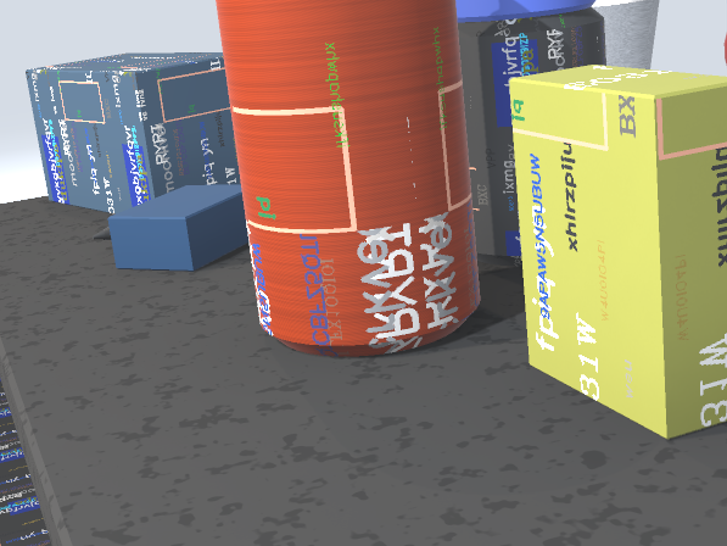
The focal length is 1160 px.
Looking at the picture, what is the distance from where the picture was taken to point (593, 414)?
31.4 cm

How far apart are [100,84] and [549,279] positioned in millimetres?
352

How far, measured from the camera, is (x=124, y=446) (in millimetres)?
327

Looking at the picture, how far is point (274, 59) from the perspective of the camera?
0.350 metres

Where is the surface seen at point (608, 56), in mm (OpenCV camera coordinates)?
(144, -127, 686)

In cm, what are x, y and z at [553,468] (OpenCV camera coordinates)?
(4.7, 4.8, 28.6)

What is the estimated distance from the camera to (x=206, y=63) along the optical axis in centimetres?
60.5

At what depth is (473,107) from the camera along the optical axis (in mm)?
441

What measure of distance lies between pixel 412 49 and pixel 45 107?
0.370 meters

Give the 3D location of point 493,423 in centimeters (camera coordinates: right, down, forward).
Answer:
(3.5, 4.1, 31.5)

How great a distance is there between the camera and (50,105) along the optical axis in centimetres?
65.8

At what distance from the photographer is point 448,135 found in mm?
368

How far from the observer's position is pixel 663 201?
0.909 feet

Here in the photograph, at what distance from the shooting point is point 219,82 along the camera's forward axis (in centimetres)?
61.3

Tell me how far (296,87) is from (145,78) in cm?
25.4

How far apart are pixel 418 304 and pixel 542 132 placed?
0.078 m
